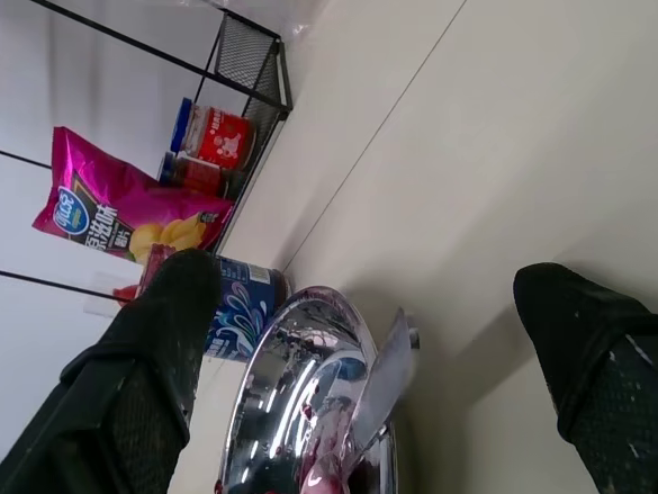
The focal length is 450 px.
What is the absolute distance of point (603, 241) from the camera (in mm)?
96

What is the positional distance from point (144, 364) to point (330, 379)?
0.14 meters

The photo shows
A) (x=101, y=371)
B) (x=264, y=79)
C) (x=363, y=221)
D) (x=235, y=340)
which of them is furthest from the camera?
(x=264, y=79)

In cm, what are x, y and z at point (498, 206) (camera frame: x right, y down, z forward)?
(4.9, -1.2, 12.8)

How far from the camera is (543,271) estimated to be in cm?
9.4

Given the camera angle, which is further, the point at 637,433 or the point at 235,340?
the point at 235,340

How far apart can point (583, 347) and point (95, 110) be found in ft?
2.28

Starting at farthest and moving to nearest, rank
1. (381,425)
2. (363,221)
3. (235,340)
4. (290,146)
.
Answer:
1. (290,146)
2. (235,340)
3. (363,221)
4. (381,425)

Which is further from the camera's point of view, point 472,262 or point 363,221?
point 363,221

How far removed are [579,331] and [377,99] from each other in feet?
0.61

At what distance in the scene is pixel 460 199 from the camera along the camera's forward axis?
5.69 inches

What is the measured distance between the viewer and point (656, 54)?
98 millimetres

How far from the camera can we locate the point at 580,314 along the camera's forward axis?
73 millimetres

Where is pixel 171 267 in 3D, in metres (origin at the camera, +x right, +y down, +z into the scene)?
(-0.032, 0.004, 0.089)

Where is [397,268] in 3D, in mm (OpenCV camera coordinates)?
(26, 8, 169)

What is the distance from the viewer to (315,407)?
195mm

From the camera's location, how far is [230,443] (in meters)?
0.22

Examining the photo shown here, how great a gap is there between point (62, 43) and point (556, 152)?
634 millimetres

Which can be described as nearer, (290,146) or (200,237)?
(290,146)

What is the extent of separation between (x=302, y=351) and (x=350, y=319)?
0.204ft

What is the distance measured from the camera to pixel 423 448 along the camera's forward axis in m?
0.12

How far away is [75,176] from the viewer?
0.45 m

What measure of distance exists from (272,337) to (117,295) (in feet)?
1.79
